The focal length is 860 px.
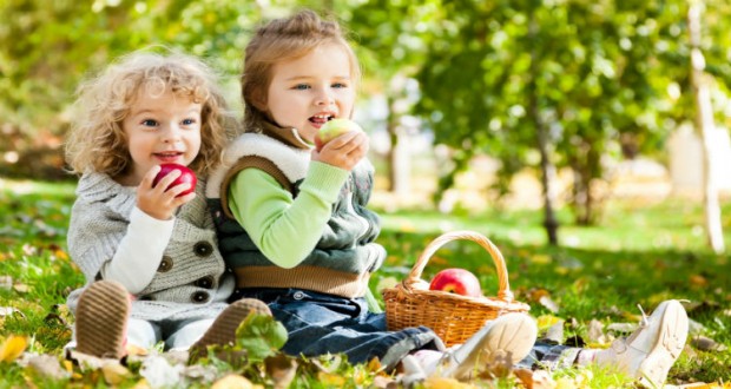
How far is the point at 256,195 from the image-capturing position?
2689 mm

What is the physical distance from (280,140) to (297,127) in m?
0.07

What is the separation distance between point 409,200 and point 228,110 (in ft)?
47.3

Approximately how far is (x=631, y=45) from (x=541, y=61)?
778mm

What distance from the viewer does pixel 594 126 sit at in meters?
8.12

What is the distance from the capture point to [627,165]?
12.4 m

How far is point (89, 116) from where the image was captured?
293cm

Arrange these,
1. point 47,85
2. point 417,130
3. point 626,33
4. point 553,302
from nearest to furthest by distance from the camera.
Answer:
point 553,302 < point 626,33 < point 417,130 < point 47,85

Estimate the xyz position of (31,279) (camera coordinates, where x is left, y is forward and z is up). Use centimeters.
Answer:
(145, 375, -37)

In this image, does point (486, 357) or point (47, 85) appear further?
point (47, 85)

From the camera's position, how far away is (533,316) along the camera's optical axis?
12.0 feet

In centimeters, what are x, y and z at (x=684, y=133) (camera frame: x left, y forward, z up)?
(-768, 2078, 146)

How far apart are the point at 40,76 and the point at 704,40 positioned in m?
13.5

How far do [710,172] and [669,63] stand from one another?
1.68 meters

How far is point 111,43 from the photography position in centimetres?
835

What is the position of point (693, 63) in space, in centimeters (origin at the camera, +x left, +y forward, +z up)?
(-316, 831, 127)

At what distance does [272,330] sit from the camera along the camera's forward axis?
2289 millimetres

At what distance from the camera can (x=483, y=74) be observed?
761 centimetres

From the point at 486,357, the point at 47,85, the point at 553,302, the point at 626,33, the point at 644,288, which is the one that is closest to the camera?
the point at 486,357

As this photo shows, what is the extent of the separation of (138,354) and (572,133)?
7.03m

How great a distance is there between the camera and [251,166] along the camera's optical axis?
110 inches

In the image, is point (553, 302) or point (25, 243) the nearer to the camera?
point (553, 302)

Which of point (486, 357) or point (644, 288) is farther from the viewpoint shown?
point (644, 288)
